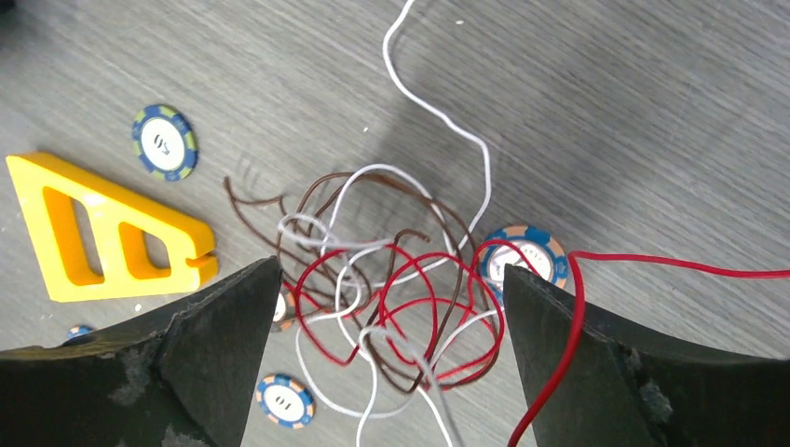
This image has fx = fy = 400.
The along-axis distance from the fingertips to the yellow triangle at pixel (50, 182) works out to 7.9 cm.
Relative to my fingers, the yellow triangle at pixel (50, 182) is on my left.
